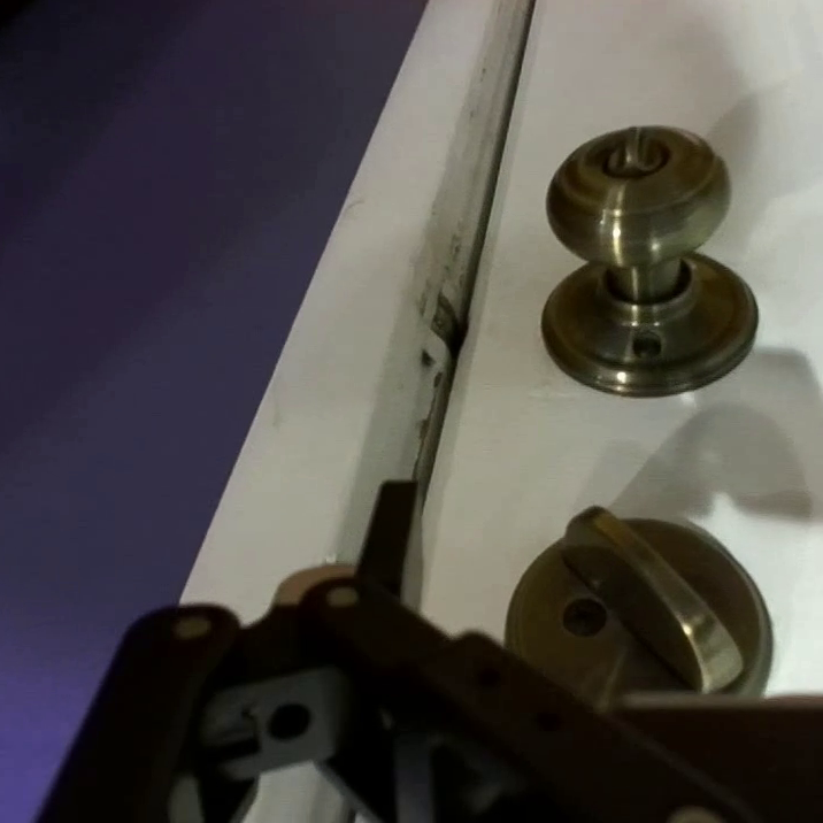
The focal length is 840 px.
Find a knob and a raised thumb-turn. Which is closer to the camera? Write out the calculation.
Knob: at (640, 215), depth: about 22.8 cm
Raised thumb-turn: at (654, 599), depth: about 18.1 cm
Comparison: 18.1 < 22.8
Closer to the camera: raised thumb-turn
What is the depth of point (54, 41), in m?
0.532
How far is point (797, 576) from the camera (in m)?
0.209
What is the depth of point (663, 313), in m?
0.255
